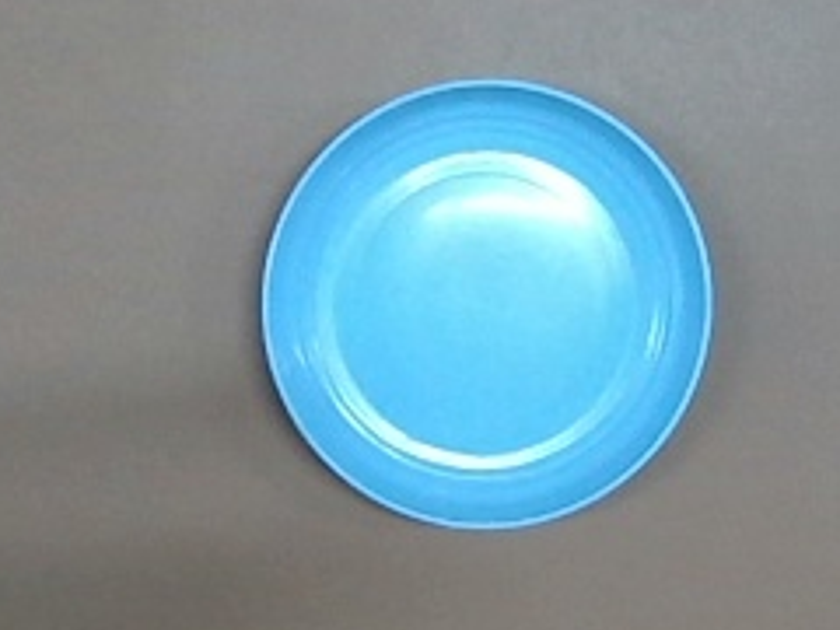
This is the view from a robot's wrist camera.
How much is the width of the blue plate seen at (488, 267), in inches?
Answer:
7.8 in.
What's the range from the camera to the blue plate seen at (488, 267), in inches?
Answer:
24.1 in.
